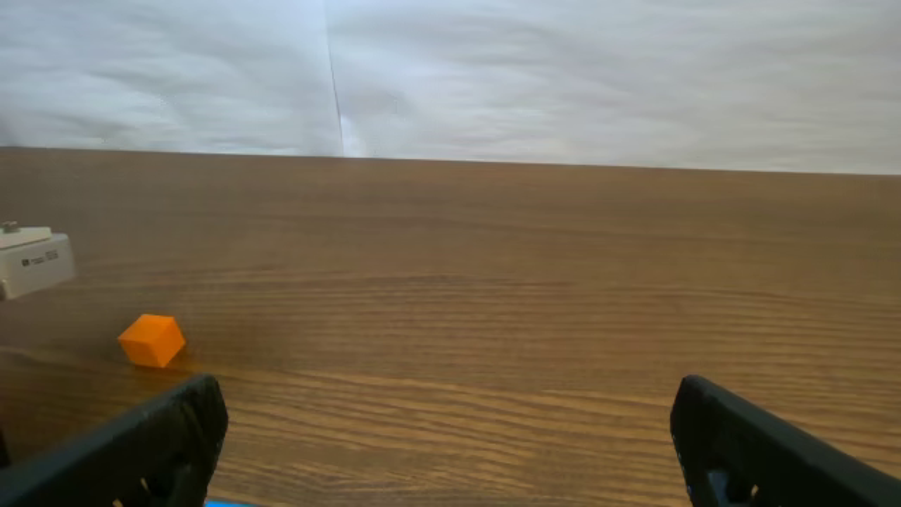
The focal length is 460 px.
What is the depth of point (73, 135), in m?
0.682
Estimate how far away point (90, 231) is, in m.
0.494
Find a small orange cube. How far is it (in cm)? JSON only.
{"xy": [151, 340], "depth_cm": 32.2}
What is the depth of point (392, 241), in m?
0.471
